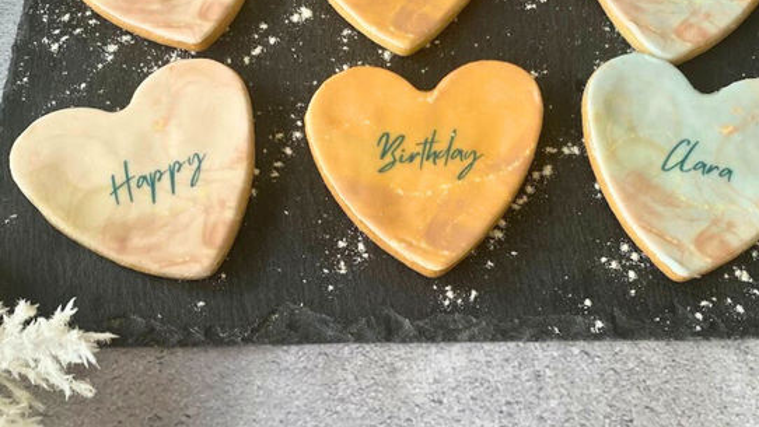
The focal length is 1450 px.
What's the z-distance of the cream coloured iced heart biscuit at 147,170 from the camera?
0.43 meters
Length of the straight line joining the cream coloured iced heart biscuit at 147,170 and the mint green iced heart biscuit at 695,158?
0.16 meters
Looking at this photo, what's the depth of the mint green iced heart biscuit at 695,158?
0.44 meters
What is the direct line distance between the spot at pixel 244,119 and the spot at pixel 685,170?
0.13 meters
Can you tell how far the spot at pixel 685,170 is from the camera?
0.44 meters
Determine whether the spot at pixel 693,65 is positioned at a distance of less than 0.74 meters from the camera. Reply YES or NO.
YES
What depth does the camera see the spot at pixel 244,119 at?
0.44 meters
